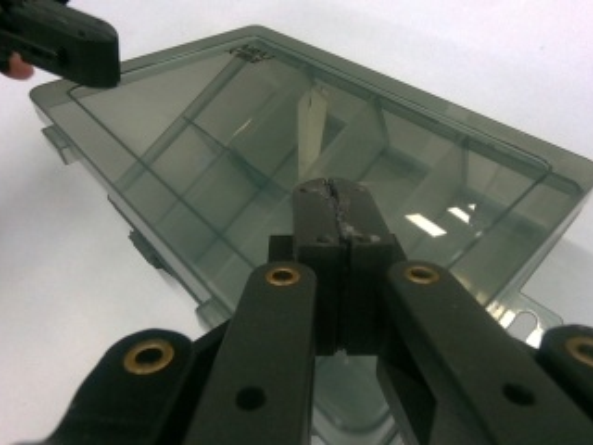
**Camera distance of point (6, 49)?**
6.5 in.

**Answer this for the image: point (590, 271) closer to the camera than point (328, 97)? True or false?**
True.

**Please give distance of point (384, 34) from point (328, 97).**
3.3 in.

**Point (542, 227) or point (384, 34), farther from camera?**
Point (384, 34).

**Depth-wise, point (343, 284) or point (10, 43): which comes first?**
Point (343, 284).

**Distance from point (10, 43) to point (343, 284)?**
6.7 in.

